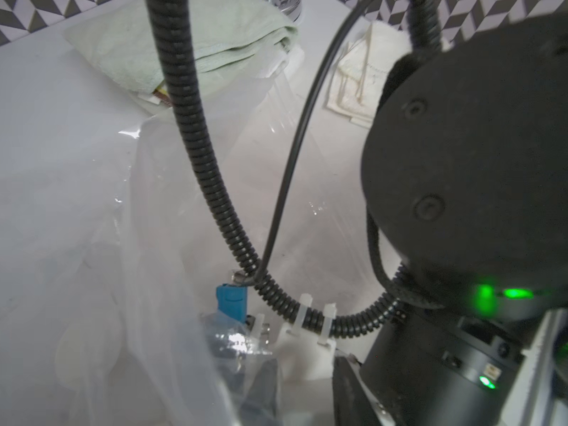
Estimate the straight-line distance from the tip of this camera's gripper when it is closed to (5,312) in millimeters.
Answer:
249

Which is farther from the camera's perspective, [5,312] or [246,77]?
[246,77]

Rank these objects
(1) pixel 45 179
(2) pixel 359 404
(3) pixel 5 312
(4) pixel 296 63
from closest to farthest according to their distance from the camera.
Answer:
(2) pixel 359 404, (3) pixel 5 312, (1) pixel 45 179, (4) pixel 296 63

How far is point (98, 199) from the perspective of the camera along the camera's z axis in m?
0.236

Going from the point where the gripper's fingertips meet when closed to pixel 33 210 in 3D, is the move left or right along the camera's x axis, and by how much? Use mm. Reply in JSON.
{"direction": "left", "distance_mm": 239}

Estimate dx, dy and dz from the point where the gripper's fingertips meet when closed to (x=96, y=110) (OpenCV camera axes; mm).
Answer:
(-217, -163, 183)

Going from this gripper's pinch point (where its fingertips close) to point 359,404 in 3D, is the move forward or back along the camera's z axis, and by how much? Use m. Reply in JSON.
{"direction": "back", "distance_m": 0.029}

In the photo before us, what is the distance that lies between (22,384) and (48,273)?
78 mm

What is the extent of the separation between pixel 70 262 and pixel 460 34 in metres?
0.596

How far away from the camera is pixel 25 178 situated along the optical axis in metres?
0.236

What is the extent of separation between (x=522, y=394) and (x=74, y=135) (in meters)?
0.502

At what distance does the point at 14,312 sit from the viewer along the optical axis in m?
0.192

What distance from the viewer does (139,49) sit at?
24.9cm

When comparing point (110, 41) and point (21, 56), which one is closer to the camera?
point (110, 41)

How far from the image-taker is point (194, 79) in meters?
0.080

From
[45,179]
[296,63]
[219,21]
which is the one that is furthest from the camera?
[296,63]

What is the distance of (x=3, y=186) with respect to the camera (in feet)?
0.757

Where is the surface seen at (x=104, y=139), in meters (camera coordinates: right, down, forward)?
(-0.198, -0.075, 0.263)

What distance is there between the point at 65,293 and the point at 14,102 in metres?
0.228

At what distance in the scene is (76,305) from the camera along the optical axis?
0.199m

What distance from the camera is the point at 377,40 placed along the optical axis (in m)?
0.364

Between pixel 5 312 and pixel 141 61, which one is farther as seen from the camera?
pixel 141 61

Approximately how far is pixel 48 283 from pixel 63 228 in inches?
1.86

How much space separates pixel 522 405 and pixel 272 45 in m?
0.426

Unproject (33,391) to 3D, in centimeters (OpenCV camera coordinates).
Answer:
(-19.0, 12.7, 17.5)

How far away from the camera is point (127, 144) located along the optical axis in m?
0.263

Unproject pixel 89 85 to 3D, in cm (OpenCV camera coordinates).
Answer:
(-23.6, -14.4, 29.0)
